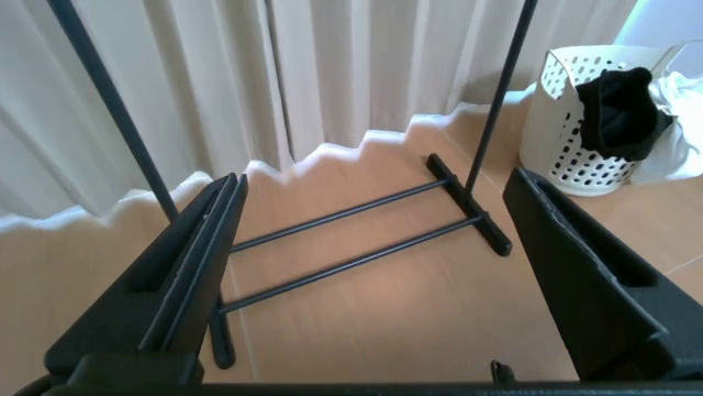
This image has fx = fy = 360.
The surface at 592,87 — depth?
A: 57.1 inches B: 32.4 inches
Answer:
B
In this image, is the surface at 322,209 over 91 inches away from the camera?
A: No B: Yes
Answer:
A
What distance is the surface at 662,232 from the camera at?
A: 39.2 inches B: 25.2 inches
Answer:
A
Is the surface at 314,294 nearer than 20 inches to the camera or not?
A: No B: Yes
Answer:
A
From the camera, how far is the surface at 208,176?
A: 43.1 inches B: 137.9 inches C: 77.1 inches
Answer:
A
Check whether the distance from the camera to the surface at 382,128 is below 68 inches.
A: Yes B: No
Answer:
A
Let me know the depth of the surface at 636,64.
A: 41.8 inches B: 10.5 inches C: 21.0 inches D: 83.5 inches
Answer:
A
